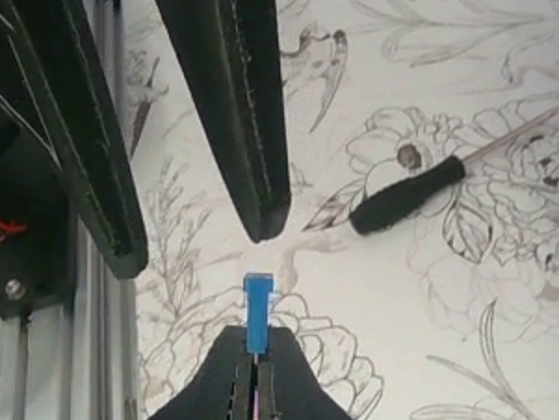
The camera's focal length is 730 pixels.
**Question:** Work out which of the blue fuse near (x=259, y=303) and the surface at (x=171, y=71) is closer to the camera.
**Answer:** The blue fuse near (x=259, y=303).

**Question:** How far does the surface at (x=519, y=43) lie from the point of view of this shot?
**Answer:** 50.8 cm.

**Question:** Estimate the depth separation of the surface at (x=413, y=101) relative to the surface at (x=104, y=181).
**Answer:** 38.8 cm.

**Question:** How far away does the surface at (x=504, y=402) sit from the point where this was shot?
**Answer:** 34.5 cm.

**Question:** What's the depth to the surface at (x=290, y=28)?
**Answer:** 58.9 cm.

